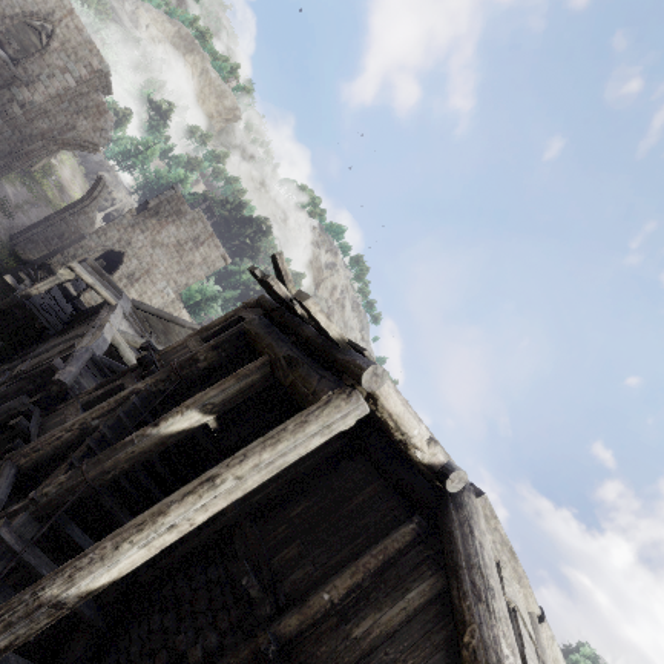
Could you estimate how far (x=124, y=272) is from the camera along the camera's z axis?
32717 millimetres

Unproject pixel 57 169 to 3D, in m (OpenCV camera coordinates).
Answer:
(-29.91, -17.36, 54.42)

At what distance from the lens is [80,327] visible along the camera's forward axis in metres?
20.1

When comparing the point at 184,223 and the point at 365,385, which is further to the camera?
the point at 184,223

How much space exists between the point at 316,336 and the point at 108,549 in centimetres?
358

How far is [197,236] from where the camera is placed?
112 feet

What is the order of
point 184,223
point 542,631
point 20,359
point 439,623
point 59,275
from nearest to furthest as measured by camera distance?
point 439,623 < point 542,631 < point 20,359 < point 59,275 < point 184,223

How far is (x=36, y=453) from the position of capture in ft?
27.7

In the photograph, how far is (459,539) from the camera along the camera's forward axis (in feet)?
18.2

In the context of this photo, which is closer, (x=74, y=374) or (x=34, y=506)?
(x=34, y=506)

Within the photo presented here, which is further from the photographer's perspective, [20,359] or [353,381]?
[20,359]

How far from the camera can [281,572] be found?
6.51m

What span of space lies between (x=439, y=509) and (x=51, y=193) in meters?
50.2

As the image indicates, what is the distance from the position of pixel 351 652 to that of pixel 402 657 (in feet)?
1.89

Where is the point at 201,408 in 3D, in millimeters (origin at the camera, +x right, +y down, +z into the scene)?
(-1933, 1161, 7131)

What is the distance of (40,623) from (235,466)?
2.37 meters

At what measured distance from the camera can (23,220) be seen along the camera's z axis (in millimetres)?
34304

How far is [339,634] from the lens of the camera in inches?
210

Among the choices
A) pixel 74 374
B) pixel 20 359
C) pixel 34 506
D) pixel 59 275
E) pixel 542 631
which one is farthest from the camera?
pixel 59 275

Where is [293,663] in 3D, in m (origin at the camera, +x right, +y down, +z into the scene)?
(-0.44, 3.76, 5.25)

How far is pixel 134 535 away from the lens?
4.80 meters

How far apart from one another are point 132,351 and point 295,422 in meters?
14.4

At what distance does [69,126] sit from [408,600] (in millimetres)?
33346
